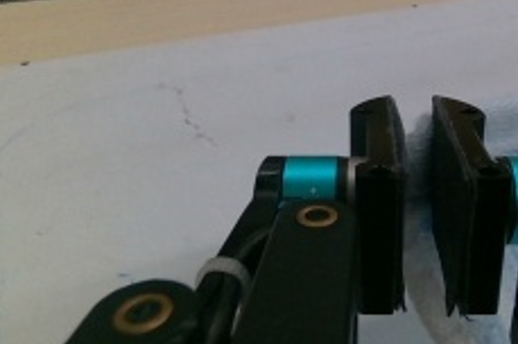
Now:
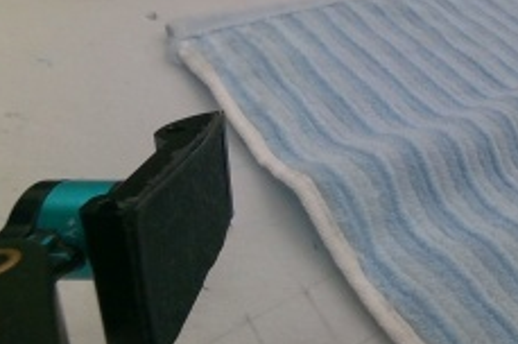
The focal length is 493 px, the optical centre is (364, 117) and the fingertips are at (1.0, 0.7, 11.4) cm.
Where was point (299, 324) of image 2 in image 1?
out of view
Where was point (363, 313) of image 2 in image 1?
out of view
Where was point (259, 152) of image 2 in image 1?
out of view
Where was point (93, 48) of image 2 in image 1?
[190, 244]
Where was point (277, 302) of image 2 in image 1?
out of view
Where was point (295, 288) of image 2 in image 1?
out of view
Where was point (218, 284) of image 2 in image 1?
out of view
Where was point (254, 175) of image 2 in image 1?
out of view
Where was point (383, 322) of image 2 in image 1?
out of view
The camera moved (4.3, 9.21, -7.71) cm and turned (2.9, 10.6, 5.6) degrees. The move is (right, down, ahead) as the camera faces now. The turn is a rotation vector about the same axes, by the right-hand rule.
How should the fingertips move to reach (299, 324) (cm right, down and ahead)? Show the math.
Match in image 1: out of view, so can't triangulate
Depth ≈ 15.2 cm
Right of the camera = (x - centre x) * depth / focal length = (299 - 364) * 15.2 / 493 = -2.0 cm
Down from the camera = (y - centre y) * depth / focal length = (324 - 117) * 15.2 / 493 = 6.4 cm
Offset = (right, down, depth) - fingertips = (-2.0, 6.4, 15.2) - (1.0, 0.7, 11.4) = (-3.0, 5.7, 3.8) cm
Between the fingers? no
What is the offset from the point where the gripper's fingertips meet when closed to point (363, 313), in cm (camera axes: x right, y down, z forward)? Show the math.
Match in image 1: out of view, so can't triangulate
Depth ≈ 15.9 cm
Right of the camera = (x - centre x) * depth / focal length = (363 - 364) * 15.9 / 493 = 0.0 cm
Down from the camera = (y - centre y) * depth / focal length = (313 - 117) * 15.9 / 493 = 6.3 cm
Offset = (right, down, depth) - fingertips = (0.0, 6.3, 15.9) - (1.0, 0.7, 11.4) = (-1.0, 5.6, 4.5) cm
Between the fingers? no
